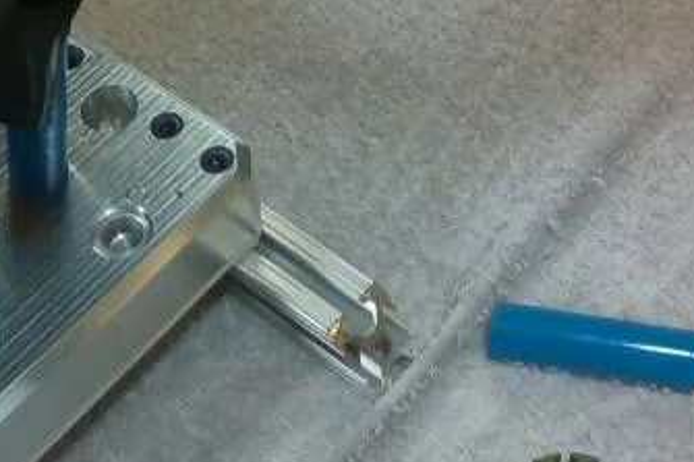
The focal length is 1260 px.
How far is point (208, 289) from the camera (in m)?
0.405
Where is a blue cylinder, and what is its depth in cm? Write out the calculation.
Pixel: (537, 336)
Edges: (594, 373), (602, 317)
Size in the image = √((602 − 594)² + (373 − 317)²) = 57 px
True size ≈ 1.7 cm
Depth = focal length × true size / size in the image = 1260 × 1.7 / 57 = 37.6 cm
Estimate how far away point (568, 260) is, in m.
0.420
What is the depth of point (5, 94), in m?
0.325
